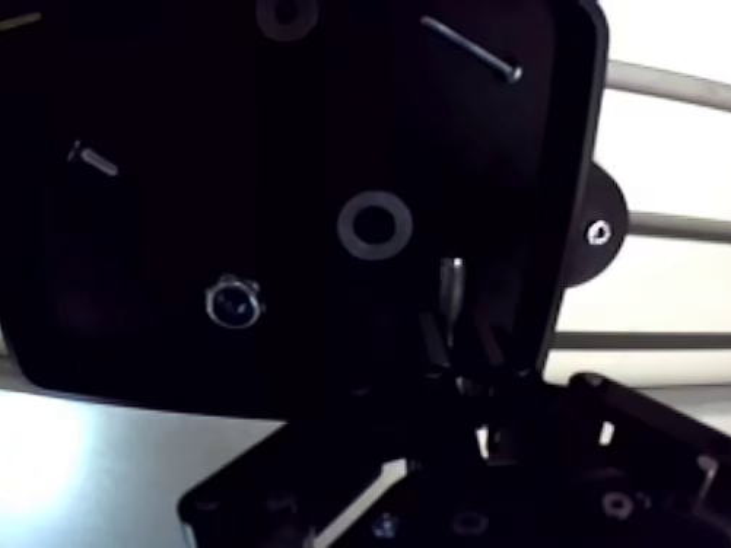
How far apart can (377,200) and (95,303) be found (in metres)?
0.103

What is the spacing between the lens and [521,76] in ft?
0.491

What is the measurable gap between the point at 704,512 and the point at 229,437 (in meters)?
0.176

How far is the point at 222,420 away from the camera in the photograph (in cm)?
21.0

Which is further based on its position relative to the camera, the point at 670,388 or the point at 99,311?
the point at 670,388

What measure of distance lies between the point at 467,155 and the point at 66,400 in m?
0.183

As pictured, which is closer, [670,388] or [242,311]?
[242,311]

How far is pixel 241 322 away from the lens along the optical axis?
18.2cm

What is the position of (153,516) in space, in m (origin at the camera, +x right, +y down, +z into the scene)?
(-0.104, 0.120, 0.244)

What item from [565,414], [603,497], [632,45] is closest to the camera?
[603,497]

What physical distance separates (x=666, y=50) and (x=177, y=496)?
26.7 cm

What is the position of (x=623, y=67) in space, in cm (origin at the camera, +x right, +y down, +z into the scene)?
(8.2, -6.6, 15.6)

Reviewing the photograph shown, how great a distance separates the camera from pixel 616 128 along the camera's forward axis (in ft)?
0.536

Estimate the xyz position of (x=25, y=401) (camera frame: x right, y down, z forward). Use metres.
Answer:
(-0.148, 0.056, 0.207)

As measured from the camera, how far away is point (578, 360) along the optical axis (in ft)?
0.679

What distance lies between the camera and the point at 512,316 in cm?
18.6

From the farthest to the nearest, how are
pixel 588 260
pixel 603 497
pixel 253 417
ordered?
1. pixel 253 417
2. pixel 588 260
3. pixel 603 497

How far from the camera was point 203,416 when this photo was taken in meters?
0.201

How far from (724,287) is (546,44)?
4.95 inches

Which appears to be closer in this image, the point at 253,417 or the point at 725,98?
the point at 725,98

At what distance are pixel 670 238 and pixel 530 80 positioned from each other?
0.271ft

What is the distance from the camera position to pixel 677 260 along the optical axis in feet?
0.610

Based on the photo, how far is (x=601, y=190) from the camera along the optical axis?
166 millimetres
